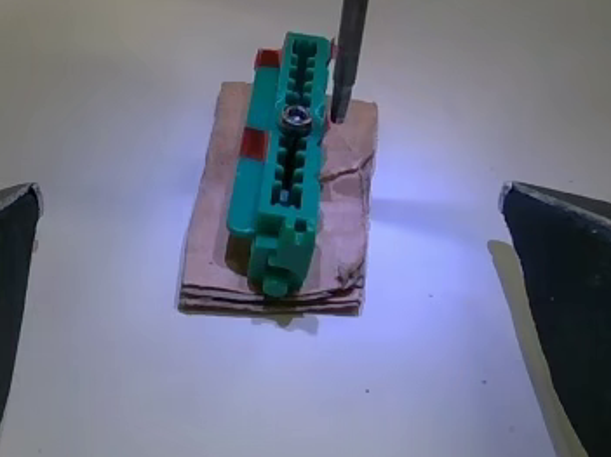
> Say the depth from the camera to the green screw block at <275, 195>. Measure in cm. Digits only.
9
